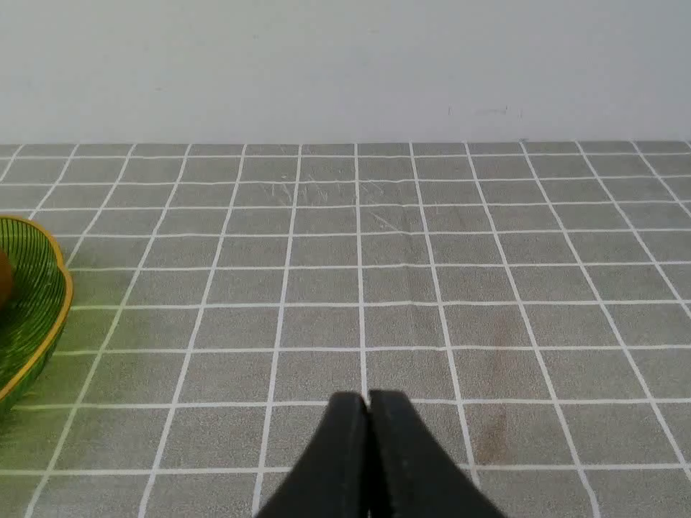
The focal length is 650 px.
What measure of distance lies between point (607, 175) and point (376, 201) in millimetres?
191

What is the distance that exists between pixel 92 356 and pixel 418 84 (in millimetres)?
342

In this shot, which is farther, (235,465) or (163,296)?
(163,296)

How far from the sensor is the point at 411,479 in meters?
0.083

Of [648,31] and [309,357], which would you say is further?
[648,31]

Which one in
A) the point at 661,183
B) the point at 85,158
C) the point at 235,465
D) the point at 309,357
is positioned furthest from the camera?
the point at 85,158

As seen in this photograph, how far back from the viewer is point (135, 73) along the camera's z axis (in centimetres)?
54.7

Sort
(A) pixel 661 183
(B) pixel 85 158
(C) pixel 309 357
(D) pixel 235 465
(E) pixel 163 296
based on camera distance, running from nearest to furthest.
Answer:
1. (D) pixel 235 465
2. (C) pixel 309 357
3. (E) pixel 163 296
4. (A) pixel 661 183
5. (B) pixel 85 158

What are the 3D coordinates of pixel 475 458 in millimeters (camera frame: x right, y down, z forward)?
(59, 92, 298)

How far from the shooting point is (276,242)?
1.476 ft

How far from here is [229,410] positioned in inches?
12.69

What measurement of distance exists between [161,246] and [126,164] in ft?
0.443

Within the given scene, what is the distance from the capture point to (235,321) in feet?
1.241

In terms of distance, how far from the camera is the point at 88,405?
325 millimetres

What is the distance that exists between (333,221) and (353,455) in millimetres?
386

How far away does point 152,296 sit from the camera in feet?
1.307

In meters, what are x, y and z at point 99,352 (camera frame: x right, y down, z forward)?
(-0.135, 0.051, 0.358)

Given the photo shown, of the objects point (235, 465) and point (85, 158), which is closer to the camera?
point (235, 465)

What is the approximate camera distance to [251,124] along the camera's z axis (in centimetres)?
57.4

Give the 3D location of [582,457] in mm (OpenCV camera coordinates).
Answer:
(109, 91, 298)

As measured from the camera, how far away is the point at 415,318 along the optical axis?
380 mm

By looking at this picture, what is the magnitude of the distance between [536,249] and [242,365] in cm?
21.5

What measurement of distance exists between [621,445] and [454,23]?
1.149 ft
